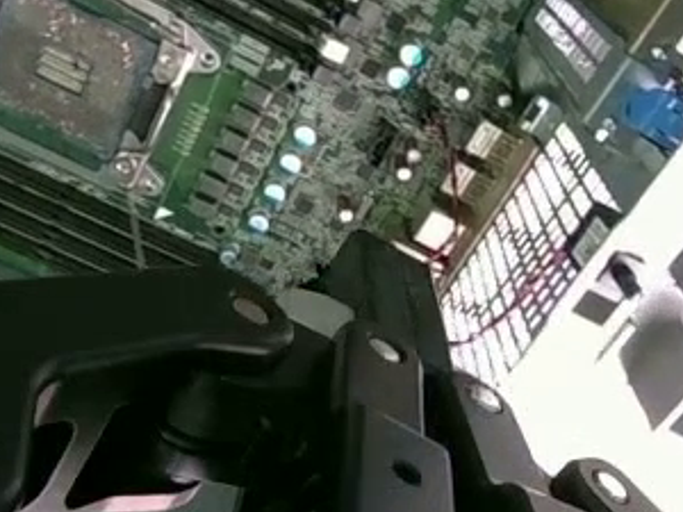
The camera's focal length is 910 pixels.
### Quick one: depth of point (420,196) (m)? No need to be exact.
0.36

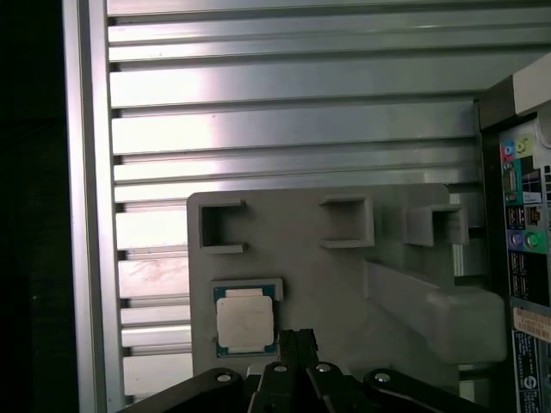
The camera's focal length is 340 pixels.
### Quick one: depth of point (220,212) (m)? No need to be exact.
0.28

